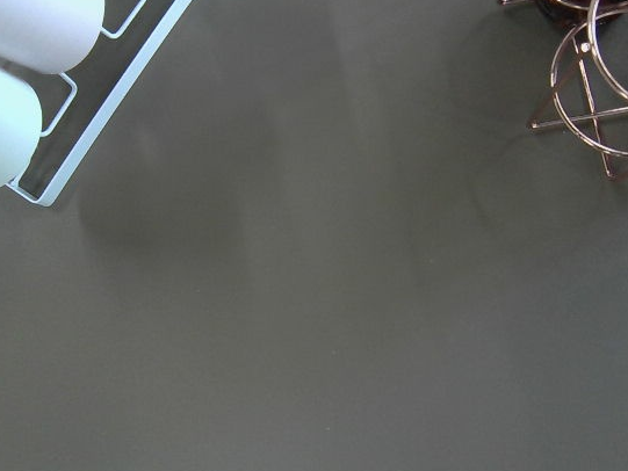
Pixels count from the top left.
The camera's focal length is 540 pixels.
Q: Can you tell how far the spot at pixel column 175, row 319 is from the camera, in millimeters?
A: 369mm or so.
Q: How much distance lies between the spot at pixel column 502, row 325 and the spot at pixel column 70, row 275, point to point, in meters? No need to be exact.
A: Approximately 0.30m.
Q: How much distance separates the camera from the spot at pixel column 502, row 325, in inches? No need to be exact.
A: Roughly 13in from the viewpoint.
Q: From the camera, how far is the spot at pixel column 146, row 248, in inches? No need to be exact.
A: It's roughly 15in from the lens.
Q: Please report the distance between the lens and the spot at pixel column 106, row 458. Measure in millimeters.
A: The spot at pixel column 106, row 458 sits about 363mm away.
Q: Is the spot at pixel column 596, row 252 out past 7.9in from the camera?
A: yes
